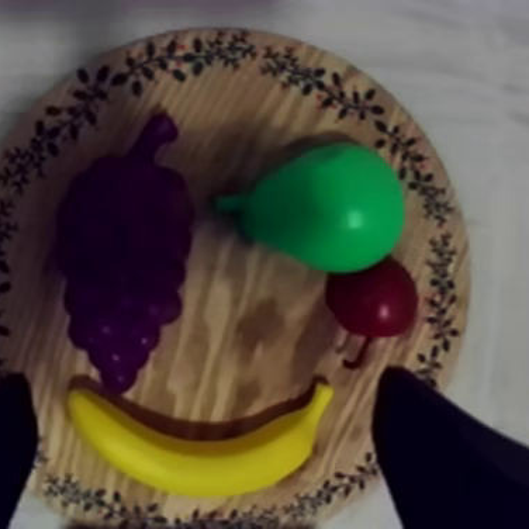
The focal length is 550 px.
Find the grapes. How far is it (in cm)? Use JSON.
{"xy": [120, 269], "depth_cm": 23.3}
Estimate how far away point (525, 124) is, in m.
0.315
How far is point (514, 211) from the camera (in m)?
0.323
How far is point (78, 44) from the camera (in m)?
0.248
